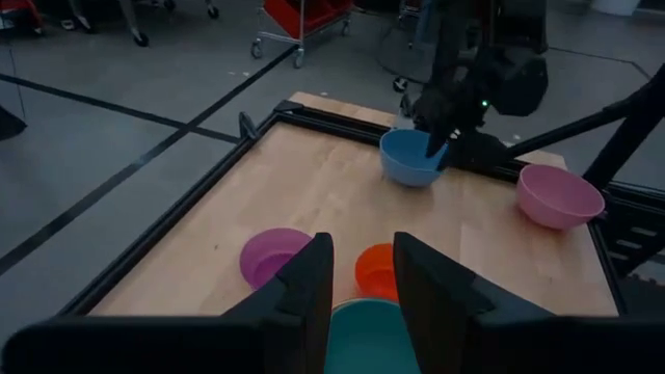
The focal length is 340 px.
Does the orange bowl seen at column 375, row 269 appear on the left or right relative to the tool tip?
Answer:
right
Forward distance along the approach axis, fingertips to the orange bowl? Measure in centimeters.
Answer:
35.5 cm
